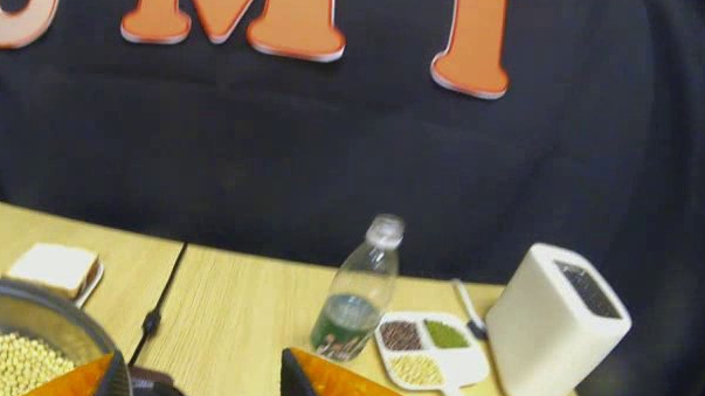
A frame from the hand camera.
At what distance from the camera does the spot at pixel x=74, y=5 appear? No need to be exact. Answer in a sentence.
The z-distance from the camera to the spot at pixel x=74, y=5 is 41 cm.
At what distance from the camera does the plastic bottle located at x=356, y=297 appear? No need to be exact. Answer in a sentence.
The z-distance from the camera to the plastic bottle located at x=356, y=297 is 33 cm.
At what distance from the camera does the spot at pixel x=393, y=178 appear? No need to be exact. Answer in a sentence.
The z-distance from the camera to the spot at pixel x=393, y=178 is 63 cm.
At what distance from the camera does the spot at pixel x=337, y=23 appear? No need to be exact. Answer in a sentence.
The z-distance from the camera to the spot at pixel x=337, y=23 is 51 cm.
